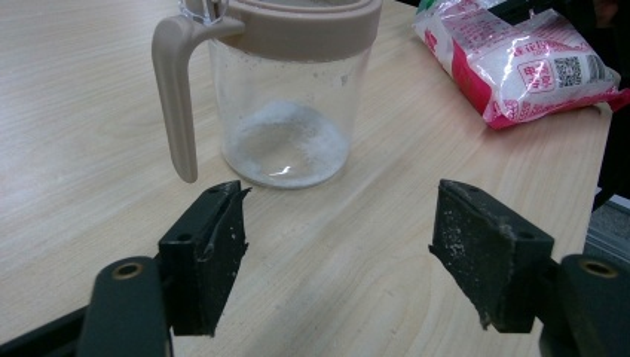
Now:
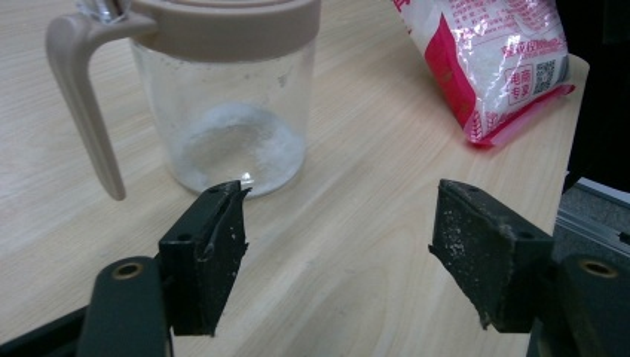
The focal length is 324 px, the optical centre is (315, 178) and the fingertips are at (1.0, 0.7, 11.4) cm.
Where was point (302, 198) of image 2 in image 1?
[348, 190]
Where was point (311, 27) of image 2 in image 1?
[371, 34]
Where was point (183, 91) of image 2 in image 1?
[255, 85]
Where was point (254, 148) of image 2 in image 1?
[300, 143]
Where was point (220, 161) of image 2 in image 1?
[271, 153]
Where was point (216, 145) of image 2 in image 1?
[266, 138]
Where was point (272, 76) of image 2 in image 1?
[336, 75]
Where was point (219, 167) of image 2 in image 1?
[270, 158]
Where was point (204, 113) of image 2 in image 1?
[269, 107]
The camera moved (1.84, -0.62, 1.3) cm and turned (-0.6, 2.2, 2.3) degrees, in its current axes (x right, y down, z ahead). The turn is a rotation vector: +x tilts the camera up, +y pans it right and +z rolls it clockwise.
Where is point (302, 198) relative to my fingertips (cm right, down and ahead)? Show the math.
In image 1: (348, 190)
Lens distortion: small
Without the rotation = (348, 190) rotated by (0.6, -2.2, -2.3) degrees = (336, 185)
Disparity in x = 336 - 302 = 34 px
Pixels from centre = 336 - 315 = 21 px
Depth = (focal length · move right - pixels from centre · move ahead) / disparity = (324 · 1.84 - 21 · 1.3) / 34 = (596.16 - 27.3) / 34 = 568.86 / 34 = 16.7 cm
Right of the camera = (x - centre x) · depth / focal length = (302 - 315) · 16.7 / 324 = -0.7 cm
Down from the camera = (y - centre y) · depth / focal length = (198 - 178) · 16.7 / 324 = 1.0 cm
From the fingertips = (right, down, depth) - fingertips = (-0.7, 1.0, 16.7) - (1.0, 0.7, 11.4) = (-1.7, 0.3, 5.3) cm
If I closed now, would that point be between the fingertips? no
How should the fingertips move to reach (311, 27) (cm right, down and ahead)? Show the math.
In image 1: (371, 34)
Lens distortion: small
Without the rotation = (371, 34) rotated by (0.6, -2.2, -2.3) degrees = (353, 29)
Disparity in x = 353 - 311 = 42 px
Pixels from centre = 353 - 315 = 38 px
Depth = (focal length · move right - pixels from centre · move ahead) / disparity = (324 · 1.84 - 38 · 1.3) / 42 = (596.16 - 49.4) / 42 = 546.76 / 42 = 13.0 cm
Right of the camera = (x - centre x) · depth / focal length = (311 - 315) · 13.0 / 324 = -0.2 cm
Down from the camera = (y - centre y) · depth / focal length = (27 - 178) · 13.0 / 324 = -6.1 cm
From the fingertips = (right, down, depth) - fingertips = (-0.2, -6.1, 13.0) - (1.0, 0.7, 11.4) = (-1.2, -6.8, 1.6) cm
If I closed now, would that point be between the fingertips? no
